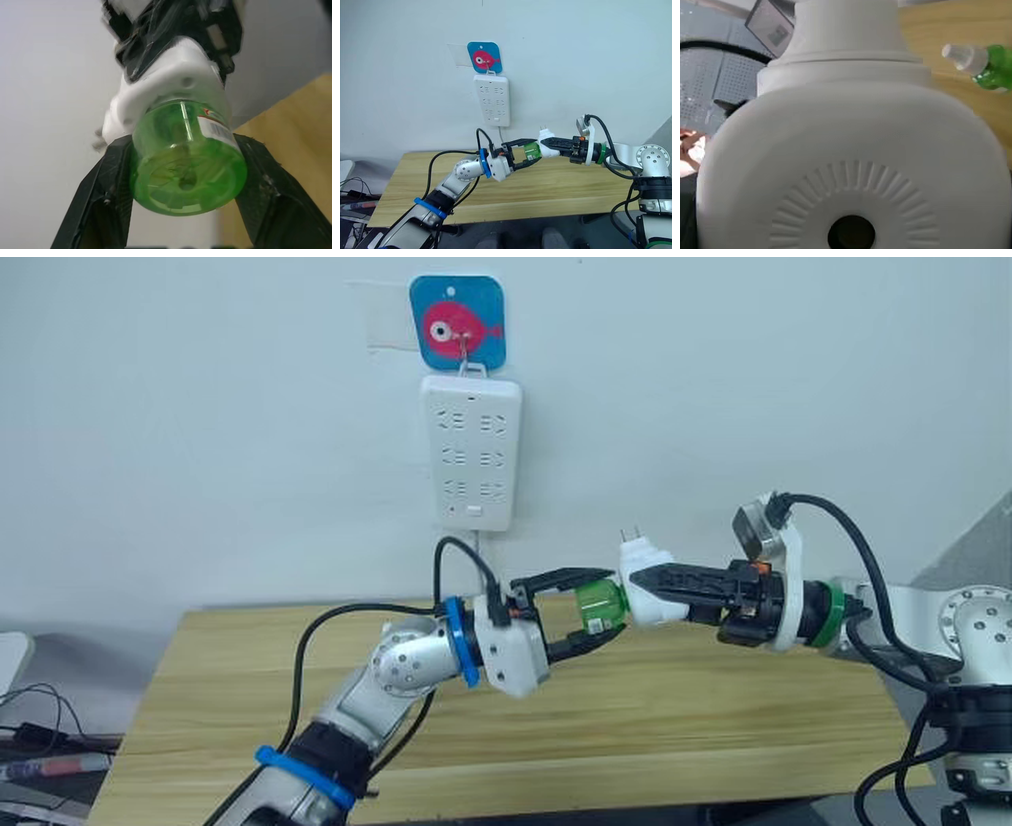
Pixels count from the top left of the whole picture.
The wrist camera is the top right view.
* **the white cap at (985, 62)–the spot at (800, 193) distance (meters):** 0.376
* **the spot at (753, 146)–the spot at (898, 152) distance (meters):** 0.024
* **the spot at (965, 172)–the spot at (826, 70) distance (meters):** 0.030
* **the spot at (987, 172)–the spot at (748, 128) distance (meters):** 0.042
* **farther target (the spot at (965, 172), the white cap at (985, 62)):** white cap at (985, 62)
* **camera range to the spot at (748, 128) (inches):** 2.7
